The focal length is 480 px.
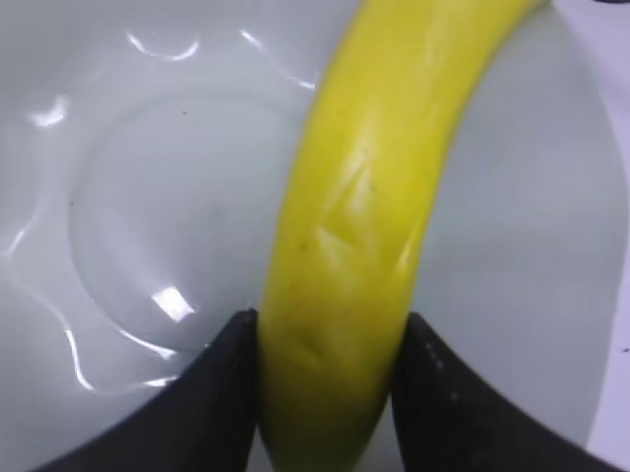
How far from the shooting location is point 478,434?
0.07 metres

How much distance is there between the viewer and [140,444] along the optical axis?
0.07 metres

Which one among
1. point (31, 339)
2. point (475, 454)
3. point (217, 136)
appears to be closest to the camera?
point (475, 454)

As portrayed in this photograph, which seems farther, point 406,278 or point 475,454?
point 406,278

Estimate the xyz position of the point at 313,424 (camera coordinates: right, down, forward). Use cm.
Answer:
(0.0, 4.2, 9.9)

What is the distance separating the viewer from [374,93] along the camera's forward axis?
0.10 metres

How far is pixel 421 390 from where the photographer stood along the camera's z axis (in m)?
0.09

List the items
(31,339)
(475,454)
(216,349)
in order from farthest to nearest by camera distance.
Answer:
(31,339)
(216,349)
(475,454)

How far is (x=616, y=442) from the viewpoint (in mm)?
159

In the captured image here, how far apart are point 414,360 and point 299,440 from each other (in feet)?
0.10

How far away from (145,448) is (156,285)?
0.09 metres

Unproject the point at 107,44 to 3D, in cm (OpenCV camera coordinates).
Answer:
(-6.6, -5.4, 15.4)

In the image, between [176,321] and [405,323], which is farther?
[176,321]

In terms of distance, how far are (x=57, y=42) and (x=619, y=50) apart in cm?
21.0

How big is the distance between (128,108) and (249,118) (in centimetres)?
4.0

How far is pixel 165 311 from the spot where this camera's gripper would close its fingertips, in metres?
0.06

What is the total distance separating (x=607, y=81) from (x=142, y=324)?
19.7 cm

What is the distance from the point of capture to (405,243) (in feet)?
0.32

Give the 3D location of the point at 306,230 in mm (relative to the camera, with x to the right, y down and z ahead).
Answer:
(-2, 3, 92)

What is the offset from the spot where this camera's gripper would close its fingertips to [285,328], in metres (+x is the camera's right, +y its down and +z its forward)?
(-0.008, -0.010, -0.026)

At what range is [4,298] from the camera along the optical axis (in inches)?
5.69

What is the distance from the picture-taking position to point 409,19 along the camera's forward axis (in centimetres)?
9.8

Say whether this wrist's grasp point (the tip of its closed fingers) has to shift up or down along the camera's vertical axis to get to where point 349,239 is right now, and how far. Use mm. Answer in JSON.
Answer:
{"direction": "up", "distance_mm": 27}

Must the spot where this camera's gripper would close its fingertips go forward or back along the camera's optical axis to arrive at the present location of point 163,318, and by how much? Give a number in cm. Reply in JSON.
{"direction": "forward", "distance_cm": 2.9}

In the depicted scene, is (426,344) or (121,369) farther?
(121,369)

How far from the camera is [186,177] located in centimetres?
16.1

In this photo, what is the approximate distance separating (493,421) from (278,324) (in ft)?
0.14
